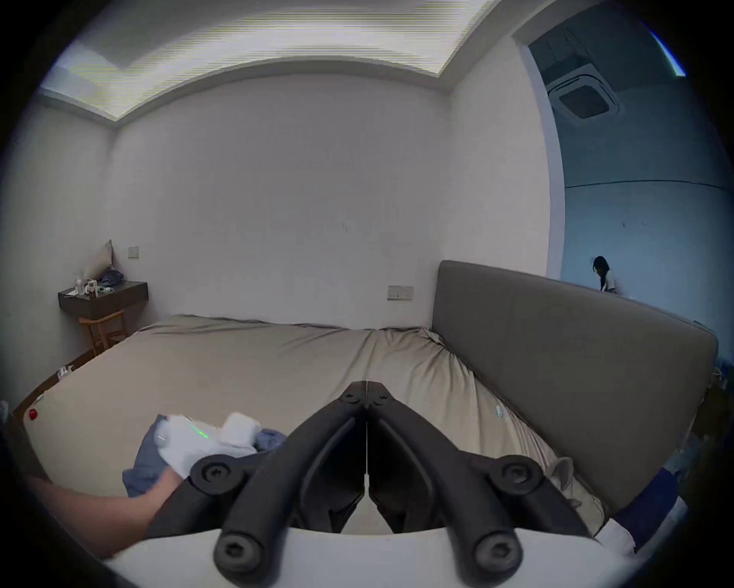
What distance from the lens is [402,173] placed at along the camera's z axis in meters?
1.260

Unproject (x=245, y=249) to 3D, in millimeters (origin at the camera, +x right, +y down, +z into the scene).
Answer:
(-784, -293, 1244)

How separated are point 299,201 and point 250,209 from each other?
330 millimetres

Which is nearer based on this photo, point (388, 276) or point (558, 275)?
point (558, 275)

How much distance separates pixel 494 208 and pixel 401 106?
1008mm

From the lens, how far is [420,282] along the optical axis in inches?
56.08

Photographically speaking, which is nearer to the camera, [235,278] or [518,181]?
[518,181]

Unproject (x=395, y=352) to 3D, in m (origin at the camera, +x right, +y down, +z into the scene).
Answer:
(0.153, 0.308, 1.125)

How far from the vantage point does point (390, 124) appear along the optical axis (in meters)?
1.176

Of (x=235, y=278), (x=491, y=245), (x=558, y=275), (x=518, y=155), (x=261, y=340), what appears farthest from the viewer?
(x=235, y=278)

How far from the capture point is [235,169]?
1.119 metres

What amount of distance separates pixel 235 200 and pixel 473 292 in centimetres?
152.1

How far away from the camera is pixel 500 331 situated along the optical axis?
76.4cm

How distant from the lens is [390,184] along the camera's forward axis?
4.162ft

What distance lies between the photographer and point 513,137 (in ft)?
2.226

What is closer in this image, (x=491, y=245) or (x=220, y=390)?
(x=220, y=390)

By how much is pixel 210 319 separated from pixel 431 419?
1.466m

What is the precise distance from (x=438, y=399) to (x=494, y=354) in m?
0.305

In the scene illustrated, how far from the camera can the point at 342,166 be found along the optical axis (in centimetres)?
121.1

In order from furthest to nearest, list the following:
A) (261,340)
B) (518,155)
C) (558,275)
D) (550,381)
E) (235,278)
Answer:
(235,278) → (261,340) → (518,155) → (558,275) → (550,381)

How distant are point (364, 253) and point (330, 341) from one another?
573 mm

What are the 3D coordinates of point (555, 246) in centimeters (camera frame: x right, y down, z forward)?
(67.6, -17.1, 57.4)

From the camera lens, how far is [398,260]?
137.7 centimetres
